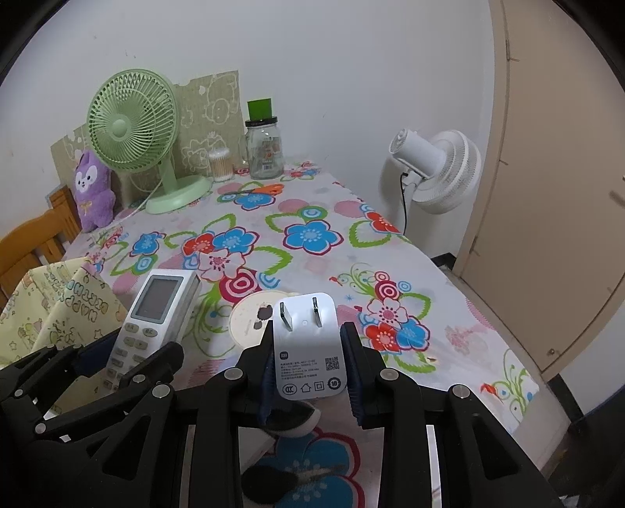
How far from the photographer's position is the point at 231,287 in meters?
0.260

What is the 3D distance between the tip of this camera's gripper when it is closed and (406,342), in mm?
113

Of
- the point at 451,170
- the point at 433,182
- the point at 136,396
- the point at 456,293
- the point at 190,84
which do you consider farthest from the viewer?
the point at 433,182

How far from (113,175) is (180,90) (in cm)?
29.1

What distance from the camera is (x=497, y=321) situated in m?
0.984

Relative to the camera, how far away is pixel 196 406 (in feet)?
0.208

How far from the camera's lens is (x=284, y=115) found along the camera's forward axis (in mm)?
559

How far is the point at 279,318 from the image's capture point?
102 mm

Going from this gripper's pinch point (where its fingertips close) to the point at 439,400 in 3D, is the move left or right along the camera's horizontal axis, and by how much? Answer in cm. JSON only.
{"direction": "right", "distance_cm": 4.3}

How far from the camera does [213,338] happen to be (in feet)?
0.695

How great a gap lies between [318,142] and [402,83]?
364mm

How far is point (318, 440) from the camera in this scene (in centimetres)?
14.1

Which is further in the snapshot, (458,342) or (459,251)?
(459,251)

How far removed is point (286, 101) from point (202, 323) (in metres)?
0.590

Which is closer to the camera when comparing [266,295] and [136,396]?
[136,396]

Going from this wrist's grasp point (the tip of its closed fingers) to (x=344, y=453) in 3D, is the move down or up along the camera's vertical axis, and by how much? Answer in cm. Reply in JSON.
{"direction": "down", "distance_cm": 9.5}

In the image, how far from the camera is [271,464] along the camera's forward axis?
0.126m

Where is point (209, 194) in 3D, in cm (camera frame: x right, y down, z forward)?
(-22.2, -16.3, 48.2)

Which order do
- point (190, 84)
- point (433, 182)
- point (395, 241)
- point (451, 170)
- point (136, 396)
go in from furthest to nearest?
point (433, 182) > point (451, 170) > point (190, 84) > point (395, 241) > point (136, 396)

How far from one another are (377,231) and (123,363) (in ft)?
1.077

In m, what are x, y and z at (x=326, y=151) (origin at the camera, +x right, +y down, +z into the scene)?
(0.049, -0.348, 0.664)

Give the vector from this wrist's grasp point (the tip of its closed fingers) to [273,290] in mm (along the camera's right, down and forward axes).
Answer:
(-39, -13, 115)

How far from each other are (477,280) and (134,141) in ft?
4.954

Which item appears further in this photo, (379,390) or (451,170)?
(451,170)

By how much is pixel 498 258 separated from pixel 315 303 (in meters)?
1.248

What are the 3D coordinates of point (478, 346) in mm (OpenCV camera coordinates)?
(163, 77, 182)

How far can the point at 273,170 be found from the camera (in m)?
0.506
